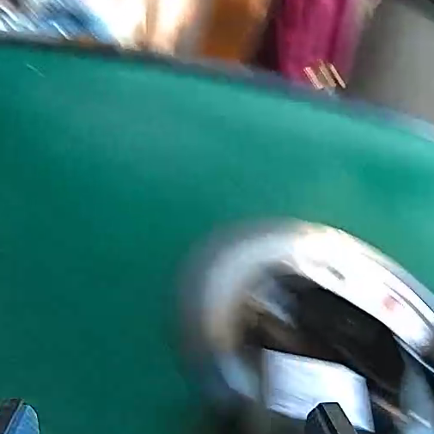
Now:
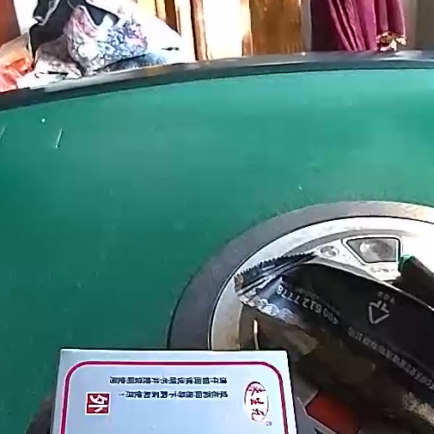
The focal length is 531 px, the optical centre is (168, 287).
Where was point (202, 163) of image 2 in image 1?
[184, 157]
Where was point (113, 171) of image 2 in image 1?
[104, 141]
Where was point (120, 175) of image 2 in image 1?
[112, 147]
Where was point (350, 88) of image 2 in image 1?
[306, 120]
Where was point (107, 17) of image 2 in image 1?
out of view
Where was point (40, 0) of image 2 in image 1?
out of view
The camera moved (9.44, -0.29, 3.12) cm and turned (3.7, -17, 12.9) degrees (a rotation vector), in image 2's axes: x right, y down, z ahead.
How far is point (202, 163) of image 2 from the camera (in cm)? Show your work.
In image 1: (184, 157)
Lens distortion: small
With the camera's turn undone = (184, 157) rotated by (-3.7, 17, -12.9) degrees = (318, 169)
Shift in x = 318 - 202 = 116 px
Pixels from centre = 318 - 168 = 150 px
Depth = (focal length × move right - pixels from centre × move ahead) / shift = (531 × 9.44 - 150 × 3.12) / 116 = (5012.64 - 468) / 116 = 4544.64 / 116 = 39.2 cm
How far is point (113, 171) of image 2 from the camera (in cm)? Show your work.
In image 1: (104, 141)
Lens distortion: too large to triangulate
Estimated depth ≈ 40.2 cm
